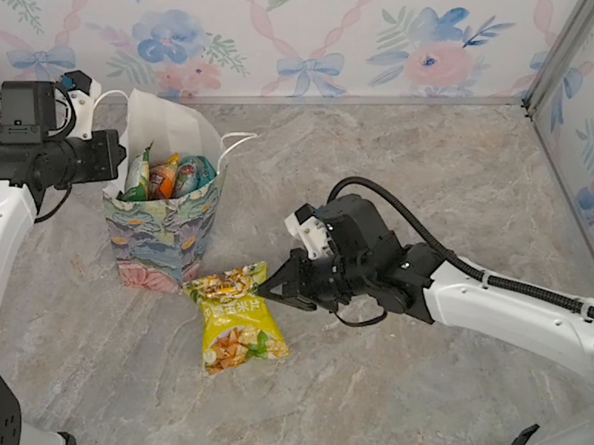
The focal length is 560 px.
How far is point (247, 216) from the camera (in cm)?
104.7
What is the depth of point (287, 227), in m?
0.81
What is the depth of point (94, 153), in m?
0.73
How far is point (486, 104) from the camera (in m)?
1.24
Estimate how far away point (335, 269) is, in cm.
72.0
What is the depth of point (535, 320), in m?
0.51
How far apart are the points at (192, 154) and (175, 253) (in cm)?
17.6
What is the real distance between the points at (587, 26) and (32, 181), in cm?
105.4
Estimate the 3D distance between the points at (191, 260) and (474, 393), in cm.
47.5
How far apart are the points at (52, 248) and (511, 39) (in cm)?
98.8
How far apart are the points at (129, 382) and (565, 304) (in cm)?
61.4
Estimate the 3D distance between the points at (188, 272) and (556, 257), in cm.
65.2
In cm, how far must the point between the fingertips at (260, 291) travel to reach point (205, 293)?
8.1
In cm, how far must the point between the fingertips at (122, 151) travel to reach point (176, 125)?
10.1
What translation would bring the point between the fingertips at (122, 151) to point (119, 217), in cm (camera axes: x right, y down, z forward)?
0.5, 9.4, -4.7
